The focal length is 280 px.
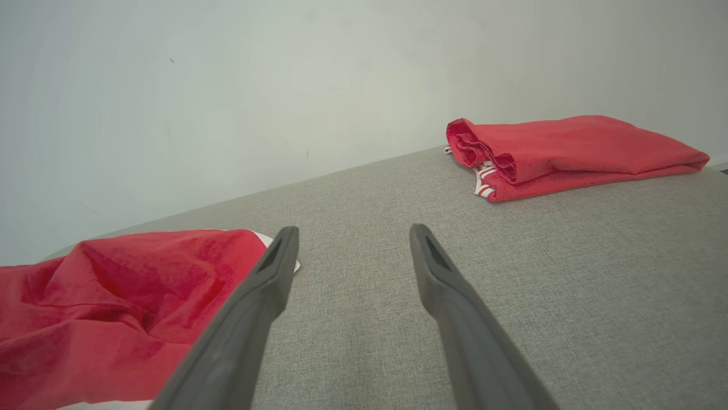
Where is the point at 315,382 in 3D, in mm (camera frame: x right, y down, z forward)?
(-31, 98, 175)

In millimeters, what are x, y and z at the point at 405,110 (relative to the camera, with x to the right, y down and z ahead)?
(86, -242, 588)

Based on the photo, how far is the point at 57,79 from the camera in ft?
1.744

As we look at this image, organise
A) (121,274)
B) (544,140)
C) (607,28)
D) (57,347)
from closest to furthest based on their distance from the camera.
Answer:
(57,347) → (121,274) → (544,140) → (607,28)

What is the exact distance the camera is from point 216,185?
657 millimetres

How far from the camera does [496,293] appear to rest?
196mm

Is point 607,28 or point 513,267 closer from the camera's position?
point 513,267

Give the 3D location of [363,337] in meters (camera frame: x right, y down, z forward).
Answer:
(-0.001, 0.076, 0.192)

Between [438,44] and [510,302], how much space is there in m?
0.527

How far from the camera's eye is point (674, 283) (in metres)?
0.171

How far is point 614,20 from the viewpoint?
1.685 feet

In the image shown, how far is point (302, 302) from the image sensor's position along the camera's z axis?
22.6cm

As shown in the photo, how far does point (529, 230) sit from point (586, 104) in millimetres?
556

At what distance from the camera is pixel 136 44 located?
51.0cm

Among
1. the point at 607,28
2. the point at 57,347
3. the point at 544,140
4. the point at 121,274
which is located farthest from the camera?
the point at 607,28

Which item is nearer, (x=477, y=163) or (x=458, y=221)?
(x=458, y=221)

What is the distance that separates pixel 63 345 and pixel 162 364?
73 mm

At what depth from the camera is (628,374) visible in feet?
0.461

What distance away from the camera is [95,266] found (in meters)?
0.229

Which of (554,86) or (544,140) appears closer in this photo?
(544,140)

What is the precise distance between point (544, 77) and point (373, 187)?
47.7 cm

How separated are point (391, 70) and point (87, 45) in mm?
589

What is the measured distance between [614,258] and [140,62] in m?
0.778
